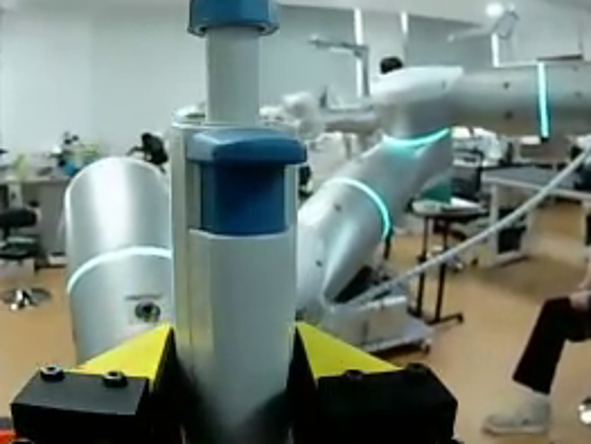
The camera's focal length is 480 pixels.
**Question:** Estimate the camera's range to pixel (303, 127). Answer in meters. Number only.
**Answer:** 1.71

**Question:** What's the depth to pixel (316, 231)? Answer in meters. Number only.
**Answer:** 0.50

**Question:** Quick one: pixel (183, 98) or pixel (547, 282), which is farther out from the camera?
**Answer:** pixel (183, 98)

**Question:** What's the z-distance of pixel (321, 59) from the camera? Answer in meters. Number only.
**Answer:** 5.56

